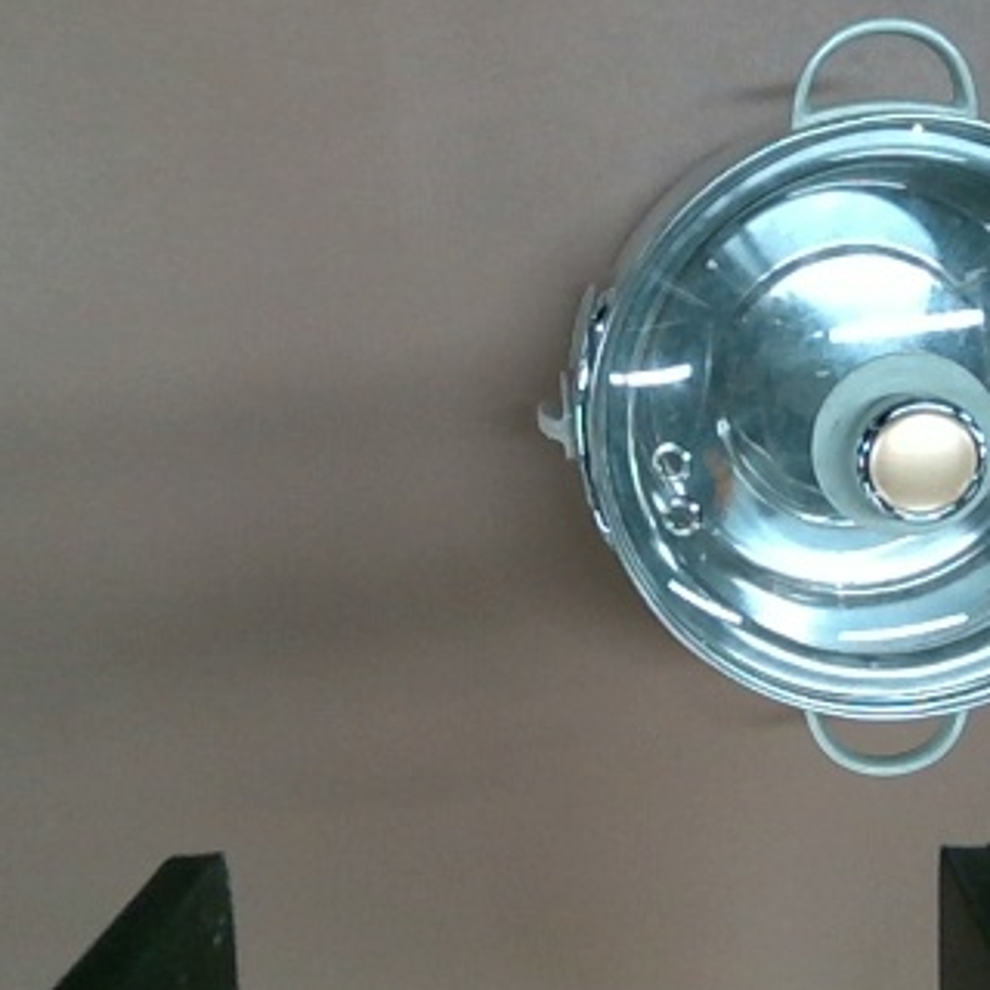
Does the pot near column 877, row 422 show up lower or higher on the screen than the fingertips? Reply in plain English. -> In the photo, the pot near column 877, row 422 appears higher than the fingertips.
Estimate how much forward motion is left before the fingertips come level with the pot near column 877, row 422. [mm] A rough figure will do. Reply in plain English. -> Roughly 260mm.
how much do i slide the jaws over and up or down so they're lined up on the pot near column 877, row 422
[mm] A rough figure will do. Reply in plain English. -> 87mm right and 34mm up, roughly.
